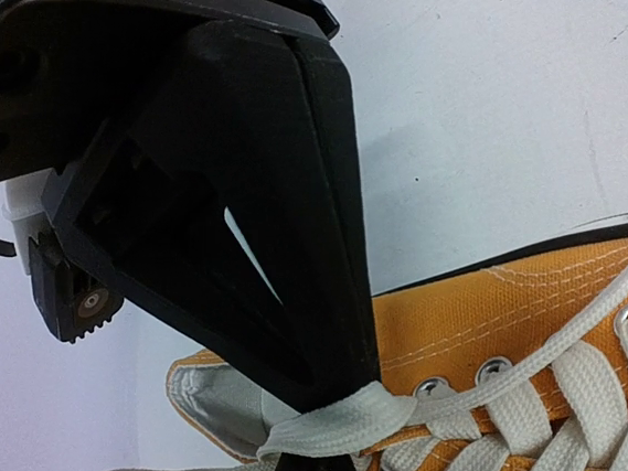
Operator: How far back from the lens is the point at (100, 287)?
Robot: 126mm, roughly.
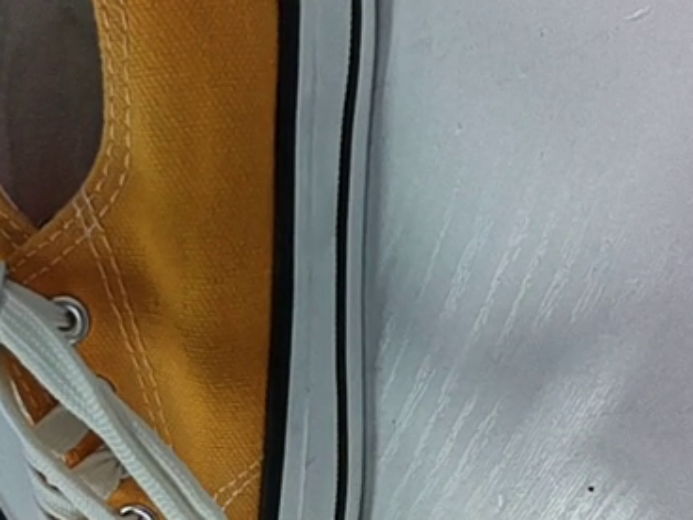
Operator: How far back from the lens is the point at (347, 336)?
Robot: 134mm, roughly.
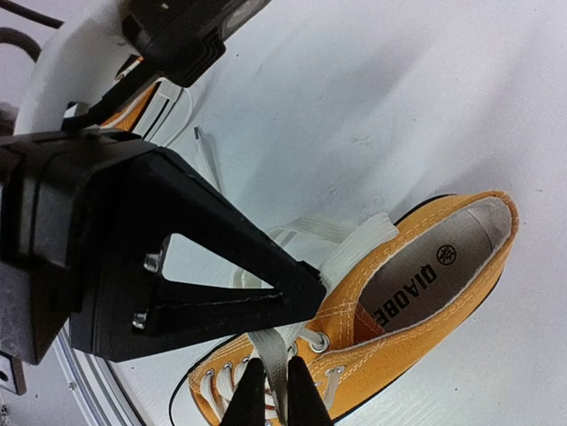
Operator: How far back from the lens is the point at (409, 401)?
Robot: 154mm, roughly.
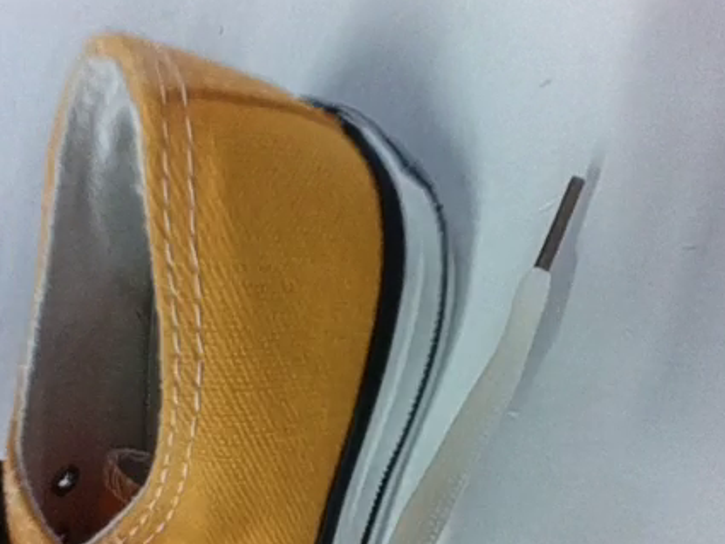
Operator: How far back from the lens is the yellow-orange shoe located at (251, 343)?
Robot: 84mm, roughly.
